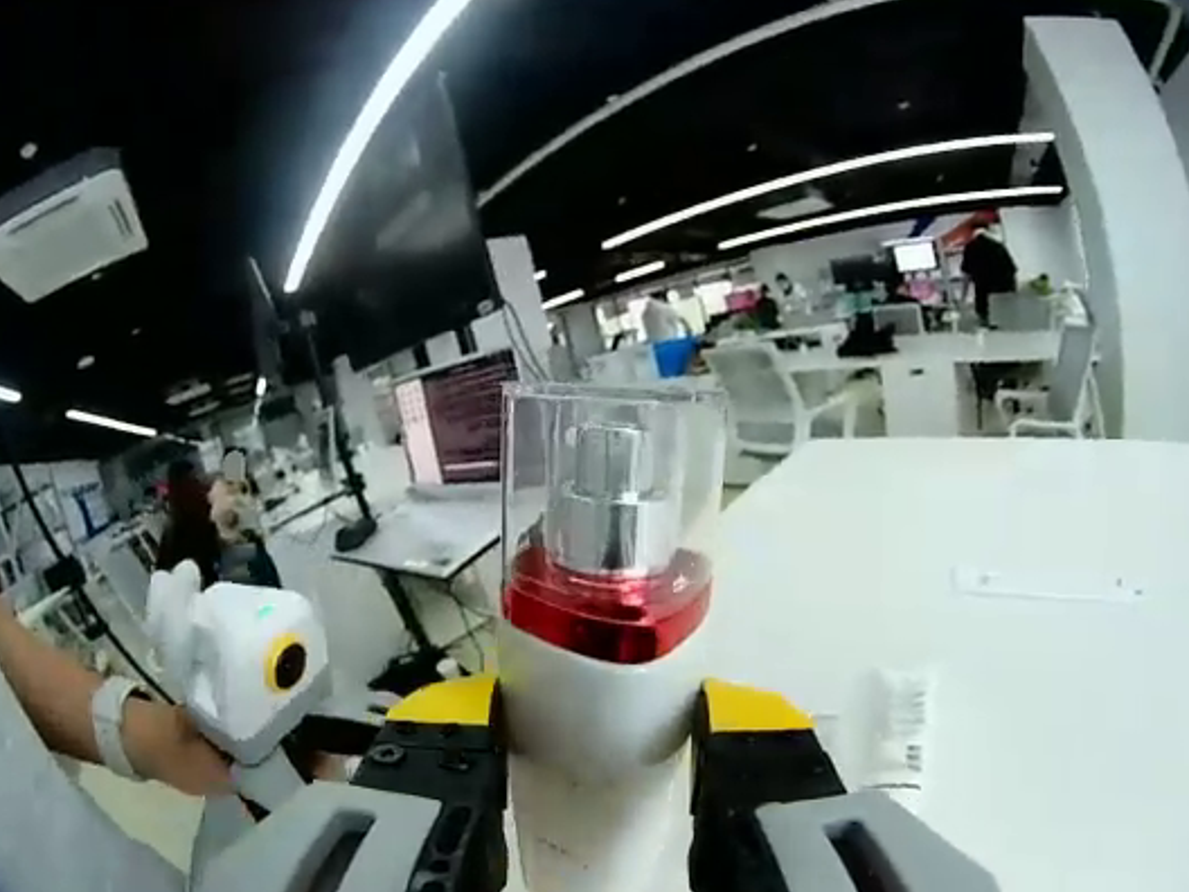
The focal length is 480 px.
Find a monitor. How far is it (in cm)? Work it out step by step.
Pixel: (453, 404)
Edge pixels: (453, 364), (469, 480)
Size in the image = sqrt((469 - 453)**2 + (480 - 364)**2) = 117 px
Physical size ~ 20.8 cm
Distance from the camera = focal length * physical size / size in the image = 480 * 20.8 / 117 = 85.3 cm
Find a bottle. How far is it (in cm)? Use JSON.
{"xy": [613, 471], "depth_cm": 8.7}
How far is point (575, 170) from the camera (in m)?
3.58
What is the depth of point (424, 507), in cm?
83.5
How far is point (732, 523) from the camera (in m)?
0.79
